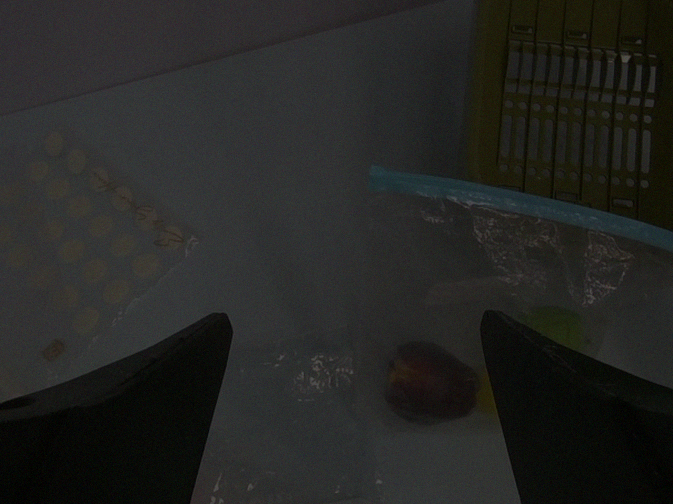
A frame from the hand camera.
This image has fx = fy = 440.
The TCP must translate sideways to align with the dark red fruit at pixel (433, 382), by seventy-one millimetres to the right.
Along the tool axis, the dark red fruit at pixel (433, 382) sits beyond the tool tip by ninety-two millimetres.
